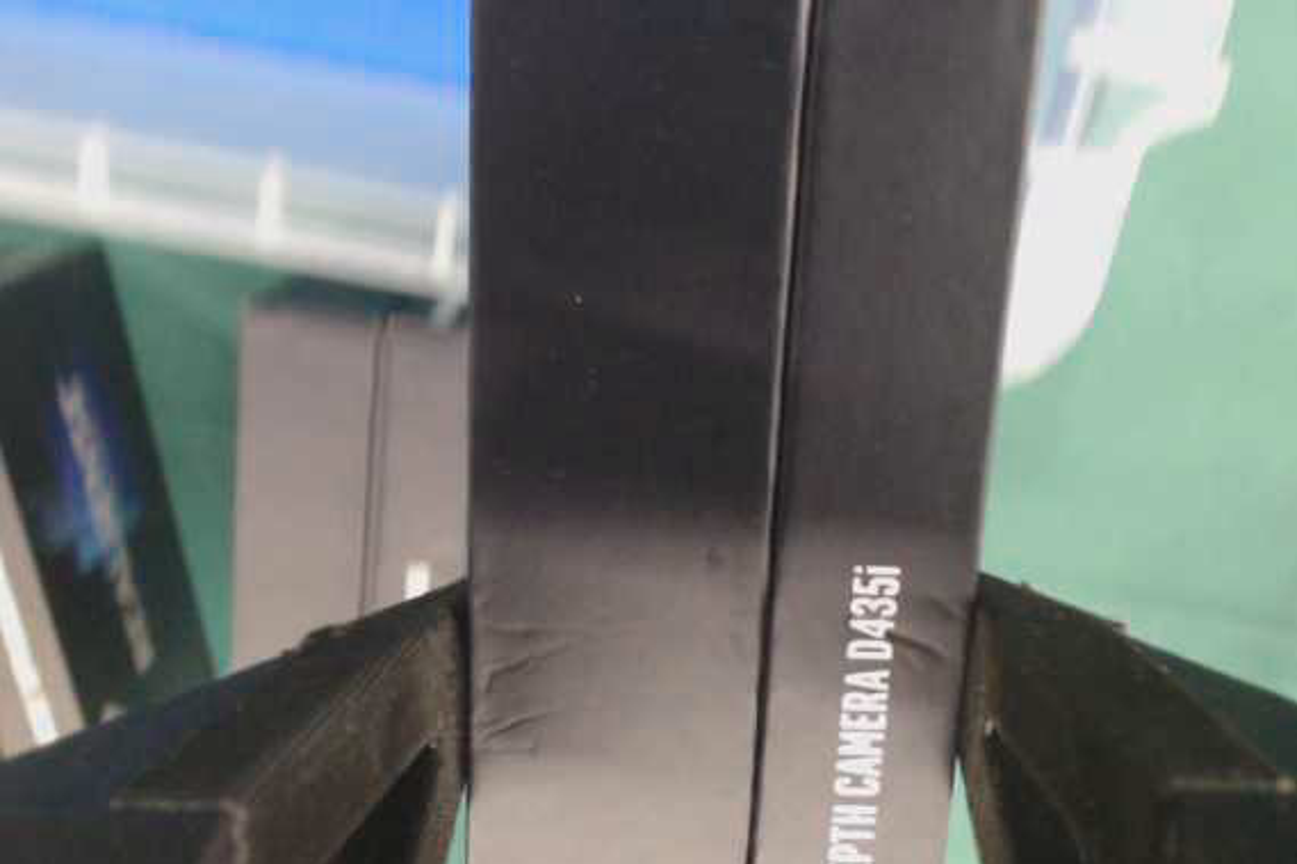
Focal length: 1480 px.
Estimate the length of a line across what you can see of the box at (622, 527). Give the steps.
True size ≈ 2.7 cm
Edge pixels: (473, 525), (769, 529)
Size in the image = √((769 − 473)² + (529 − 525)²) = 296 px
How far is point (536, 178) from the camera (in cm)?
12.4
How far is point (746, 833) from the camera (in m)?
0.148
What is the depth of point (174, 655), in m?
0.433
